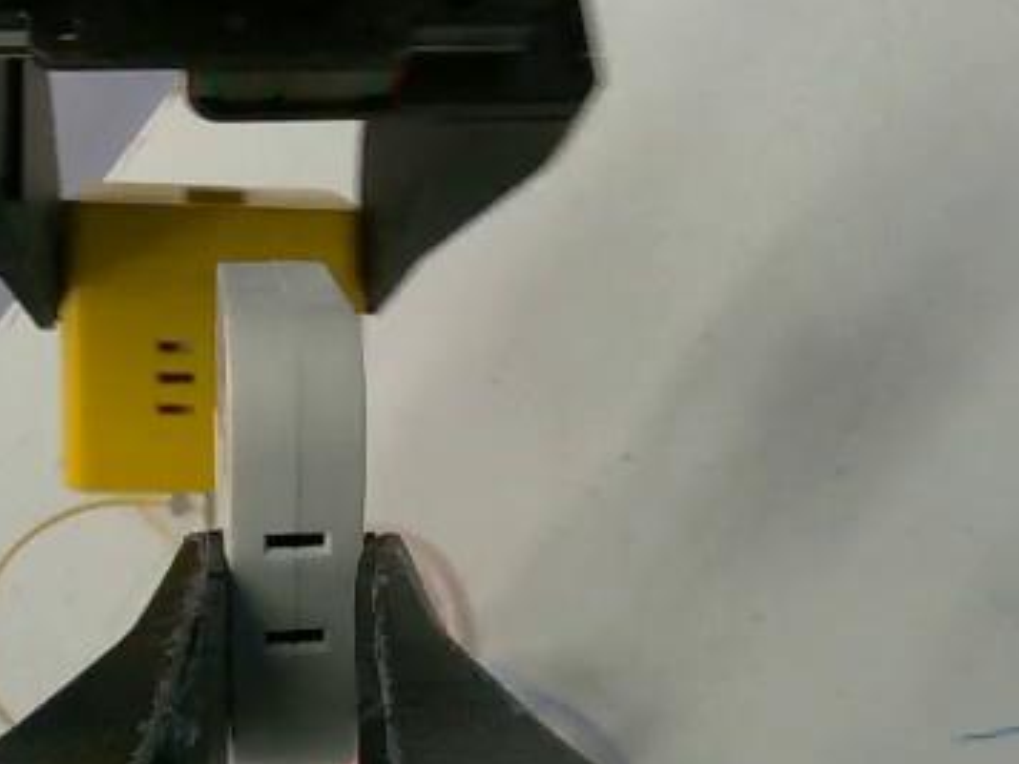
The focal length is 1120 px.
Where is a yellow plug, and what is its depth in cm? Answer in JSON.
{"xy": [141, 244], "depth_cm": 21.4}
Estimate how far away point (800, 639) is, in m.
0.29
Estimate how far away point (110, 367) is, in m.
0.22
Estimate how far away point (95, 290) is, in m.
0.22
